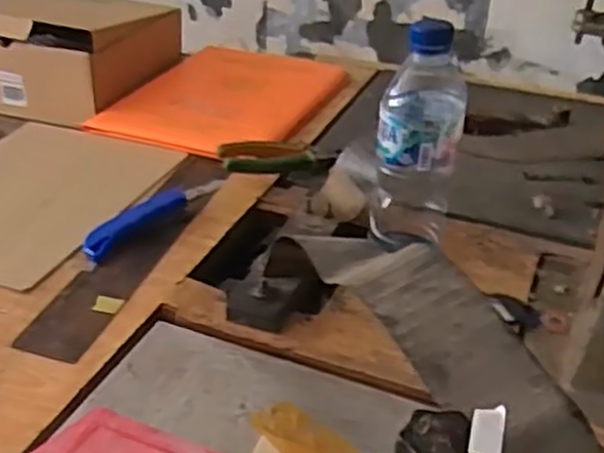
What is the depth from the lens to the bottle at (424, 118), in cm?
63.9
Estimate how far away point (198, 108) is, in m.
1.014
